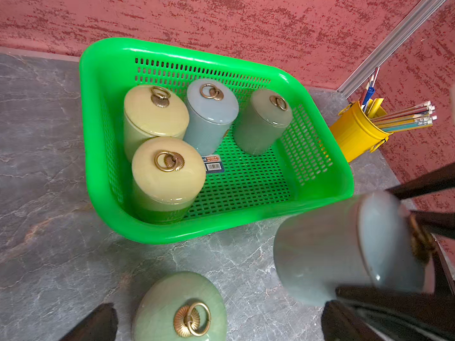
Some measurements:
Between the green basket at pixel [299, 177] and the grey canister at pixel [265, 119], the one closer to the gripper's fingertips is the grey canister.
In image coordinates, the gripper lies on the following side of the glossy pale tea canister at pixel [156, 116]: right.
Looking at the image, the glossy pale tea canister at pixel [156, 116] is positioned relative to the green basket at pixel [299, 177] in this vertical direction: up.
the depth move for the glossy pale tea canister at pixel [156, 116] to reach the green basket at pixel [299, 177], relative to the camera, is farther
